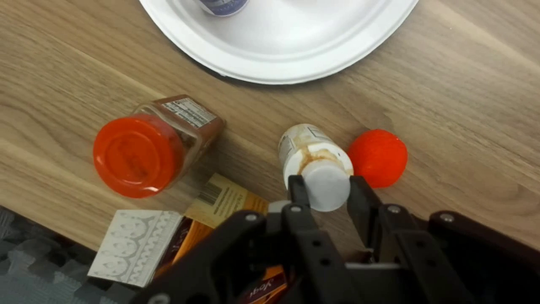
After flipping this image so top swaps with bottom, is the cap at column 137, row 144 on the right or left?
Left.

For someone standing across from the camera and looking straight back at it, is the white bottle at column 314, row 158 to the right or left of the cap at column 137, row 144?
Left.

